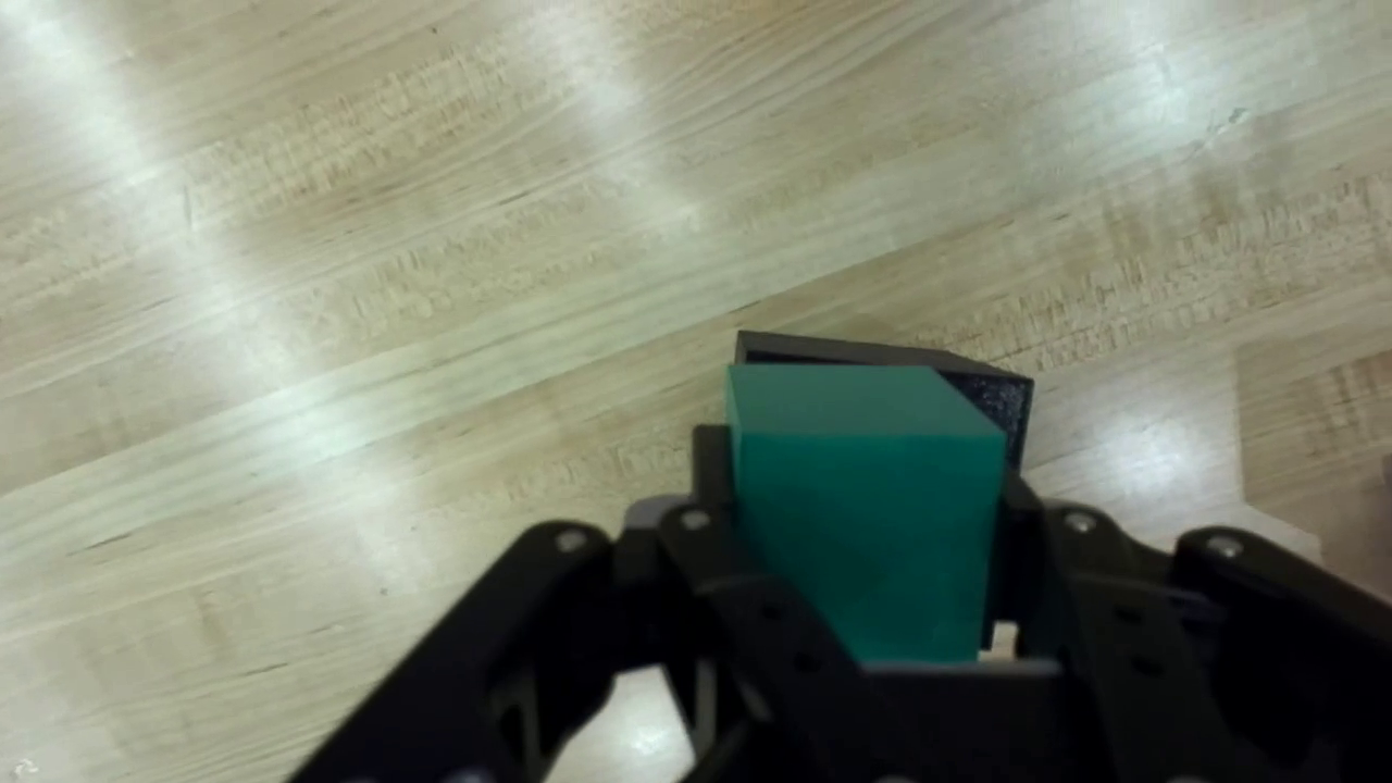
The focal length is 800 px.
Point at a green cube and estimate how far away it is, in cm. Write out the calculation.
Position in the image: (870, 544)
Endpoints: (740, 512), (997, 515)
Size in pixels = √((997 − 740)² + (515 − 512)²) = 257 px
Physical size ≈ 4.4 cm
Depth = focal length × physical size ÷ size in pixels = 800 × 4.4 ÷ 257 = 13.7 cm
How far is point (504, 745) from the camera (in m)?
0.083
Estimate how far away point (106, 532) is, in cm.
27.1
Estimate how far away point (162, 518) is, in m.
0.269
